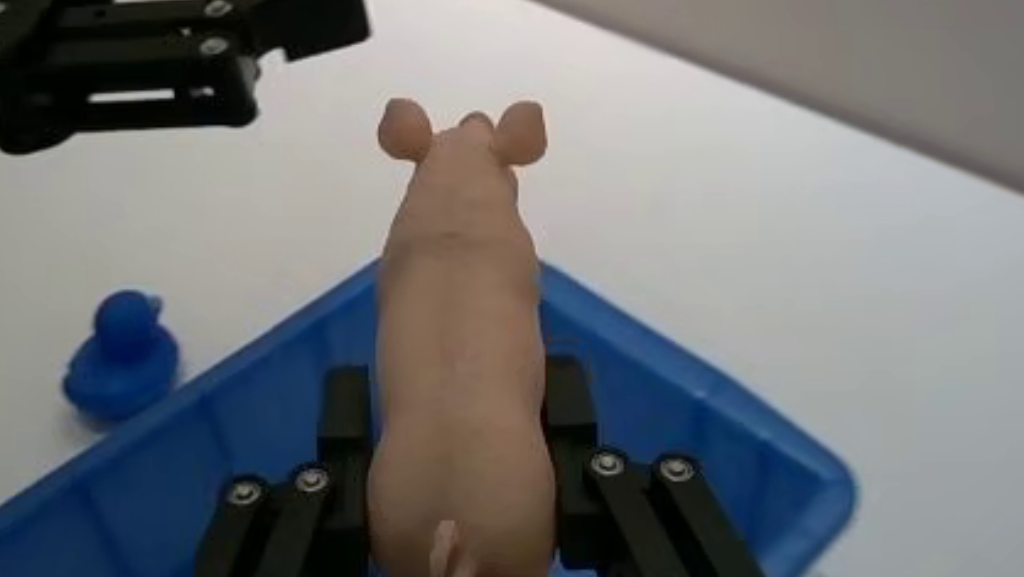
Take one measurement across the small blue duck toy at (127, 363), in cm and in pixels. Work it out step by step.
True size ≈ 5.5 cm
Edges: (96, 424), (160, 302)
Size in pixels = √((160 − 96)² + (424 − 302)²) = 138 px
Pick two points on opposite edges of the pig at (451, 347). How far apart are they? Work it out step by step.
True size ≈ 2.7 cm
Edges: (376, 347), (543, 347)
Size in pixels = 543 − 376 = 167 px
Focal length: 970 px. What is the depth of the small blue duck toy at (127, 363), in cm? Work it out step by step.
Distance = focal length × true size ÷ size in pixels = 970 × 5.5 ÷ 138 = 38.7 cm
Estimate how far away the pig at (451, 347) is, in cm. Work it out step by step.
Distance = focal length × true size ÷ size in pixels = 970 × 2.7 ÷ 167 = 15.7 cm
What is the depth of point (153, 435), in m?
0.312
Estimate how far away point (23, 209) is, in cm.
53.1
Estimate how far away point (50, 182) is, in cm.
54.7
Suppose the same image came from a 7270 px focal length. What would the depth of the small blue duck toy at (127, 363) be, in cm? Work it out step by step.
Distance = focal length × true size ÷ size in pixels = 7270 × 5.5 ÷ 138 = 289.7 cm
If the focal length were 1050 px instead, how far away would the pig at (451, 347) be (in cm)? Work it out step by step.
Distance = focal length × true size ÷ size in pixels = 1050 × 2.7 ÷ 167 = 17.0 cm
